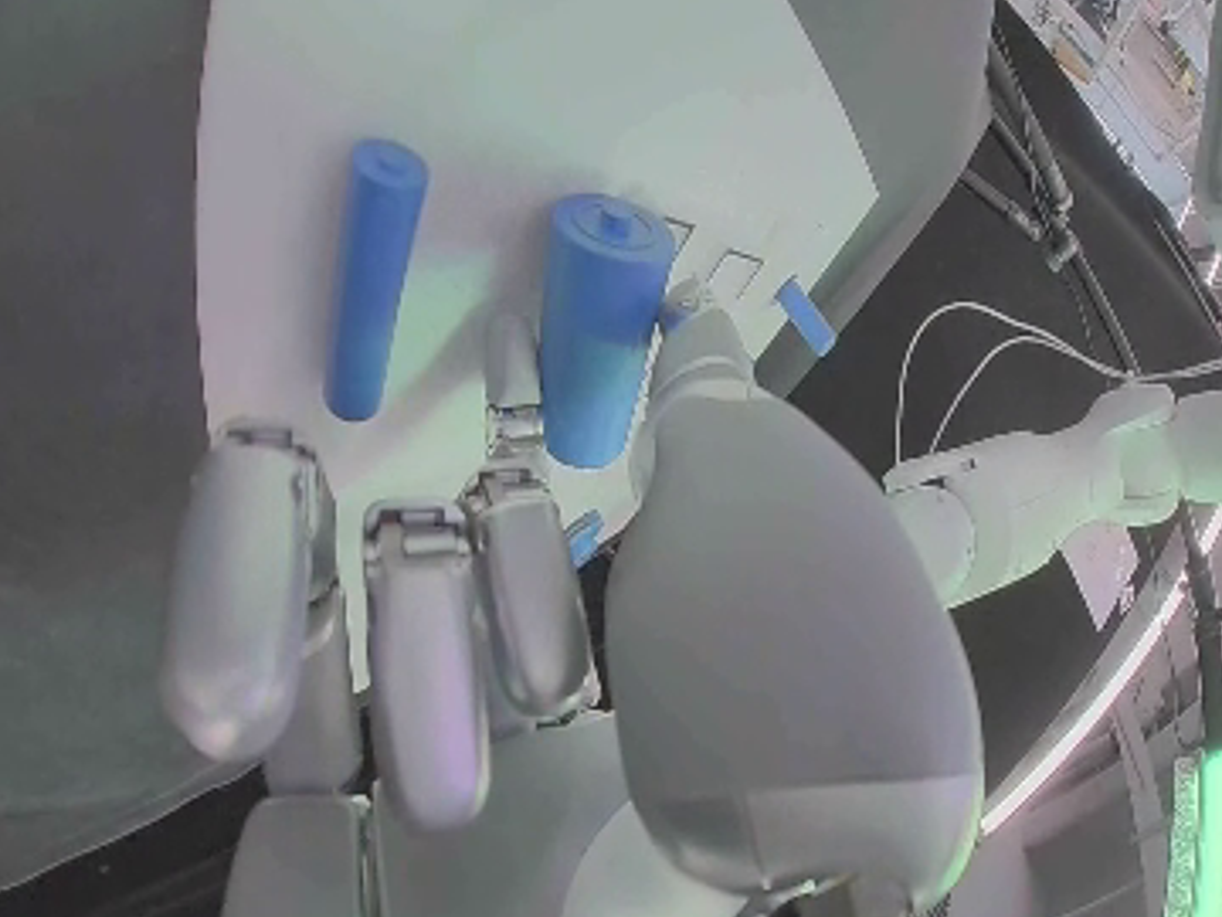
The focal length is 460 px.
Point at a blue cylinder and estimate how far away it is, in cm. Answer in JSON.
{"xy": [385, 178], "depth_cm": 6.5}
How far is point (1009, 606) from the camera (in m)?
0.815
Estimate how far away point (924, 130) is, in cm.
27.1
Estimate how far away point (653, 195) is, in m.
0.132
